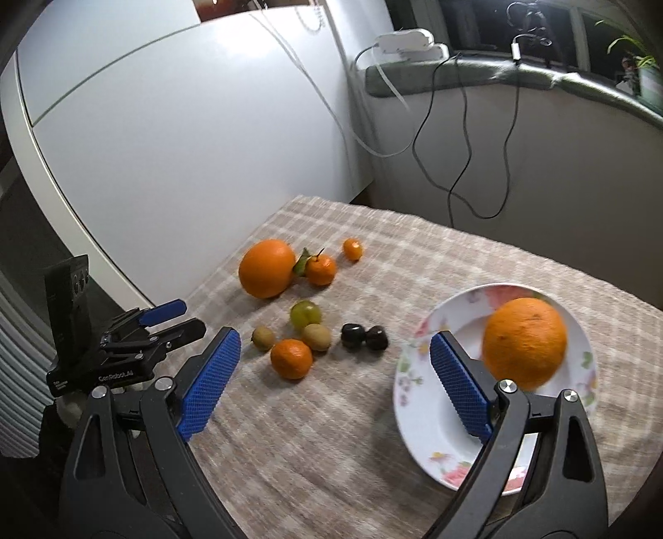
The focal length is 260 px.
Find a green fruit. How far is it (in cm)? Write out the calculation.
Position in the image: (305, 313)
Edge pixels: (290, 319), (319, 308)
Apparent size = √((319 − 290)² + (319 − 308)²) = 31 px
Real size ≈ 3.3 cm
Depth = focal length × real size / apparent size = 260 × 3.3 / 31 = 27.7 cm
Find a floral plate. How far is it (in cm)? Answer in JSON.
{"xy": [436, 438], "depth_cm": 14.2}
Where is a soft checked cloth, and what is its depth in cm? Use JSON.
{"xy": [311, 457], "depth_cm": 16.8}
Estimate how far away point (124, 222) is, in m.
0.28
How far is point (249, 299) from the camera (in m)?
0.33
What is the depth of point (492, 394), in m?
0.06
